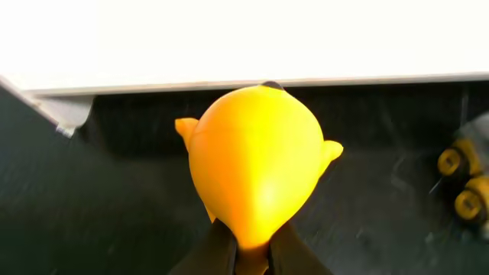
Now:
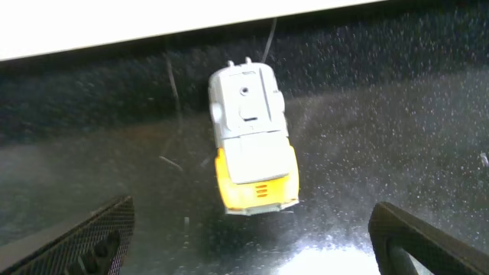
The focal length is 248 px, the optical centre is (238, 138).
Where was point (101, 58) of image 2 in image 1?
[318, 94]
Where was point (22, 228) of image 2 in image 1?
hidden
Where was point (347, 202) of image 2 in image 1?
out of view
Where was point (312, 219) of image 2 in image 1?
out of view
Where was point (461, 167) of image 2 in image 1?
out of view
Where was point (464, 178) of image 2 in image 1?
out of view
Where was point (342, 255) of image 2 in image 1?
out of view
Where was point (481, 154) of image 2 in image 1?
out of view
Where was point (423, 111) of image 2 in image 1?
out of view
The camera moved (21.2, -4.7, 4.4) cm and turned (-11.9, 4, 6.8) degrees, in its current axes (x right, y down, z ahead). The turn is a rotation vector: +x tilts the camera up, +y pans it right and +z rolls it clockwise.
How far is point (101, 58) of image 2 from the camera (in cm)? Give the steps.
In image 1: (318, 94)
Lens distortion: small
Without the rotation = (318, 94) rotated by (11.9, -4, -6.8) degrees = (295, 31)
Disparity in x = 295 - 101 = 194 px
Pixels from centre = 295 - 238 = 57 px
Depth = (focal length * move right - pixels from centre * move ahead) / disparity = (248 * 21.2 - 57 * 4.4) / 194 = (5257.6 - 250.8) / 194 = 5006.8 / 194 = 25.8 cm
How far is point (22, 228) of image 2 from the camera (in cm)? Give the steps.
In image 1: hidden, so can't triangulate
Depth ~ 21.2 cm
